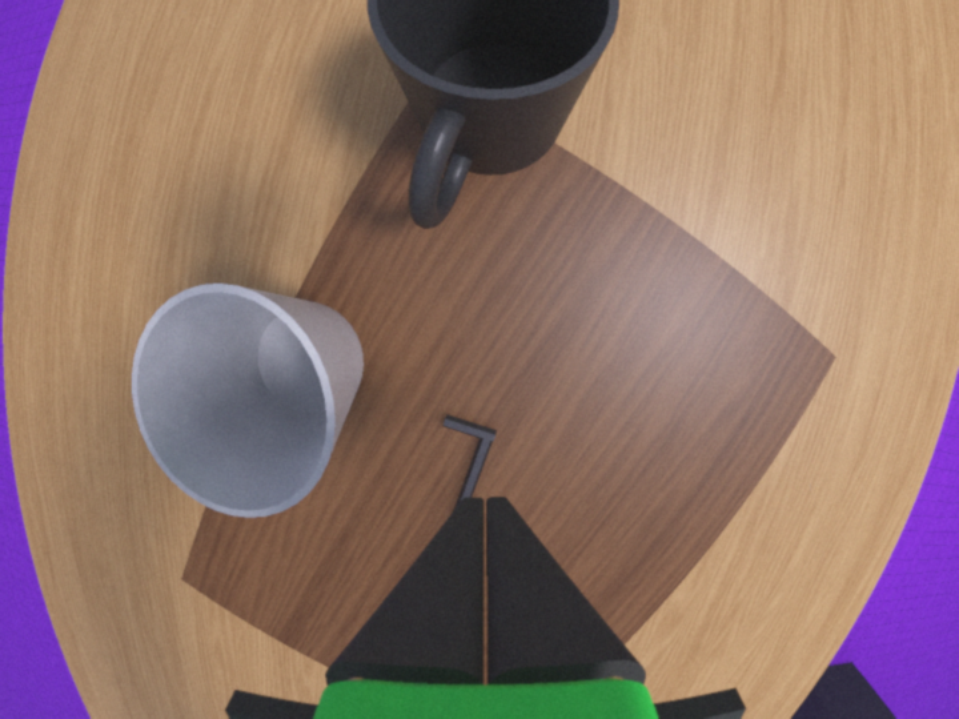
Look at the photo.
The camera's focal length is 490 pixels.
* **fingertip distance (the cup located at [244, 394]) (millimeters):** 156
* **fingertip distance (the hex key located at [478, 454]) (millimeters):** 113
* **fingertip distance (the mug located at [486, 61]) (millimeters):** 212
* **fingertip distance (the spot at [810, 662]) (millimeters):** 385
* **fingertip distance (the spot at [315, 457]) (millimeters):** 86
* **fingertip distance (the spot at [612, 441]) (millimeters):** 137
